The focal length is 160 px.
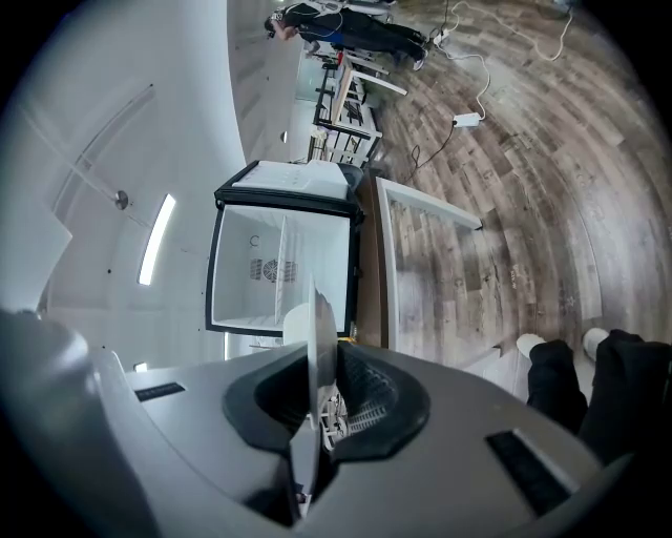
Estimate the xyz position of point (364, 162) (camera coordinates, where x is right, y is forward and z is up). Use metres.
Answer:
(0.521, 2.434, 1.812)

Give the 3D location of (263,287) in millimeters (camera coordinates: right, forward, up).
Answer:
(-307, 643, -88)

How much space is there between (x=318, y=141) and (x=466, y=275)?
2.679 metres

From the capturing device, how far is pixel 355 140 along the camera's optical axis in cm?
221.8

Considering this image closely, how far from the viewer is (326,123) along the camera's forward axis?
1.877 meters

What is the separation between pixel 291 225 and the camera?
59.7 cm

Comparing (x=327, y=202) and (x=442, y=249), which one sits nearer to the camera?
(x=327, y=202)

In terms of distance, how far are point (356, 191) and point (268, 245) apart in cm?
43.5

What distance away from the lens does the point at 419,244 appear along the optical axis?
4.095ft

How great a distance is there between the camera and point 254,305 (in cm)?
62.5

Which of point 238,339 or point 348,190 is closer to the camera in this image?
point 348,190

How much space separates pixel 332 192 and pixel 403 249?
118.6cm

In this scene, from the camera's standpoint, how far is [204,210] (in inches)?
122.30

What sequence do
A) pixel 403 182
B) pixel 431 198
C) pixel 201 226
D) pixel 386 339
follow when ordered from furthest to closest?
pixel 201 226 > pixel 403 182 > pixel 431 198 > pixel 386 339

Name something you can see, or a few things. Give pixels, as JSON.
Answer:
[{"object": "plate", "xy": [318, 342]}, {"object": "fridge", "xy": [280, 267]}]

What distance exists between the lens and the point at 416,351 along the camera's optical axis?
1.144 m

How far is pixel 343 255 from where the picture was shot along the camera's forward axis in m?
0.535

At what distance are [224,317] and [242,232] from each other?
0.330 metres
